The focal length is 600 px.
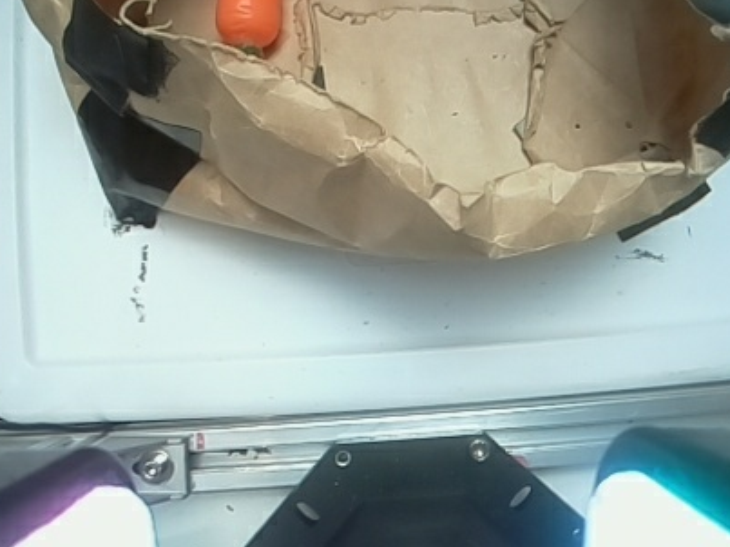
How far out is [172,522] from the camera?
10.82 inches

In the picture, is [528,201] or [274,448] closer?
[528,201]

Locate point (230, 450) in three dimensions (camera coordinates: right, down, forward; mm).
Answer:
(-63, 83, 278)

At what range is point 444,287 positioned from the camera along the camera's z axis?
0.926 feet

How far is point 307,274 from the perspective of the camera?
0.282 m

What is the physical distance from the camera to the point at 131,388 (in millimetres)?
278

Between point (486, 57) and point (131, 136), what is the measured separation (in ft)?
0.553

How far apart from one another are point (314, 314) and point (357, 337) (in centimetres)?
2.3

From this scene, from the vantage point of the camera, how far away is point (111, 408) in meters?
0.277

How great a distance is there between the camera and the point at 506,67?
0.940ft

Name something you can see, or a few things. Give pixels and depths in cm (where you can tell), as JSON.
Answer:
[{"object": "paper bin", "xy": [345, 176]}, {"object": "white lid", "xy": [345, 321], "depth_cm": 28.1}]

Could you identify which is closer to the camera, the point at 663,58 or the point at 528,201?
the point at 528,201

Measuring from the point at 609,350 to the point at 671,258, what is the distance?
54 millimetres

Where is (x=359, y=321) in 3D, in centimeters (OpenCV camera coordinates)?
(-0.3, 2.2, 28.1)

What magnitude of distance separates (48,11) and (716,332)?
0.310m

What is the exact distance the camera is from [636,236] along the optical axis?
0.933ft

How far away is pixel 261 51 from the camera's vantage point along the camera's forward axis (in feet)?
0.891
